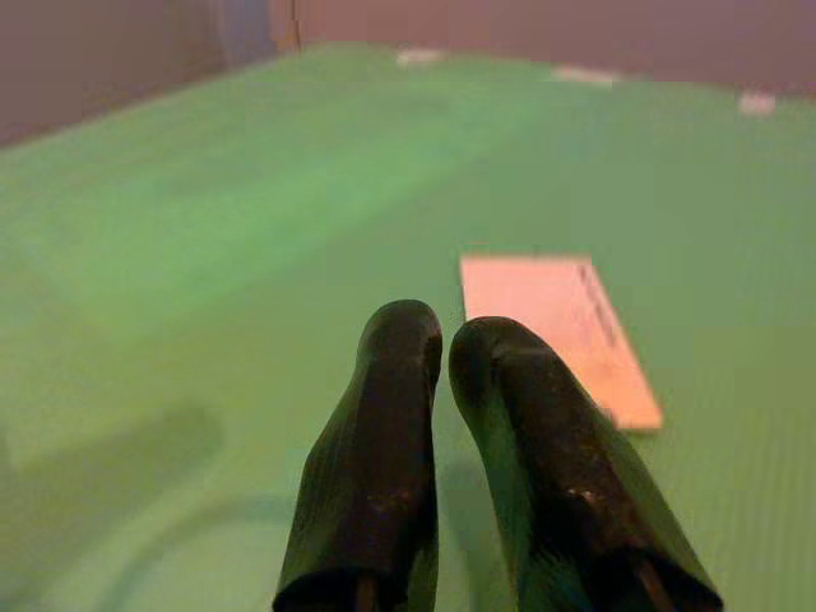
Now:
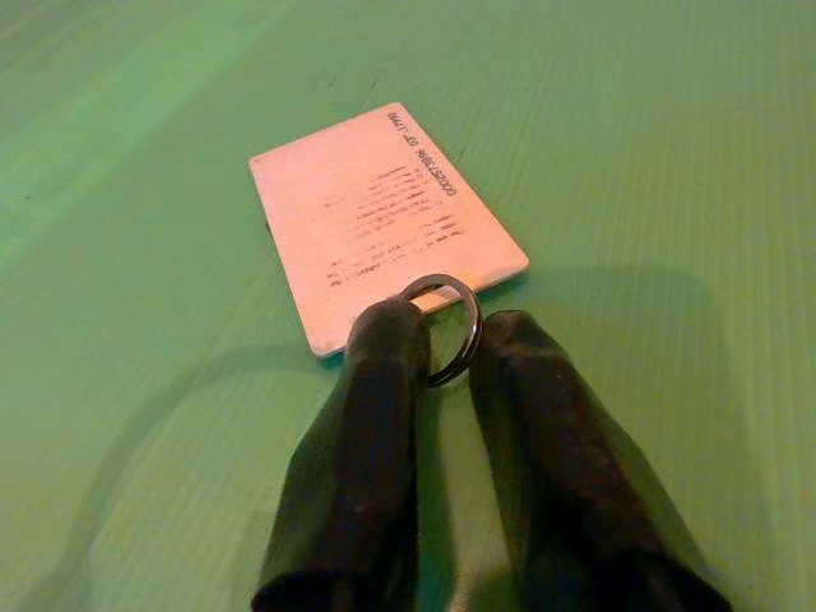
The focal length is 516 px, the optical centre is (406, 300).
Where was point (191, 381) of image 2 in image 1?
hidden
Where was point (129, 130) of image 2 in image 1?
[331, 199]
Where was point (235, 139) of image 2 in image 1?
[418, 232]
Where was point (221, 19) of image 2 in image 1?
[412, 136]
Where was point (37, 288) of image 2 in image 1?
[249, 296]
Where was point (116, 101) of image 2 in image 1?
[322, 173]
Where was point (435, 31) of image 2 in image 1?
[587, 199]
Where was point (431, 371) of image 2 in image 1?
hidden
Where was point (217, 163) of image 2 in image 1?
[403, 246]
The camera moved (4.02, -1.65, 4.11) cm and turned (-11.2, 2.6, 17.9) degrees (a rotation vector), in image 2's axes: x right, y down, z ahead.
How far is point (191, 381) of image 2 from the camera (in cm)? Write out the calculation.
Match in image 1: hidden, so can't triangulate
Estimated depth ≈ 12.7 cm
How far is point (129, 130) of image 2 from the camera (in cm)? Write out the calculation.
Match in image 1: (331, 199)
Lens distortion: small
Without the rotation = (331, 199) rotated by (11.2, -2.6, -17.9) degrees = (257, 123)
Shift in x = 257 - 129 = 128 px
Pixels from centre = 257 - 406 = -149 px
Depth = (focal length * move right - pixels from centre * move ahead) / shift = (516 * 4.02 - (-149) * 4.11) / 128 = (2074.32 - (-612.39)) / 128 = 2686.71 / 128 = 21.0 cm
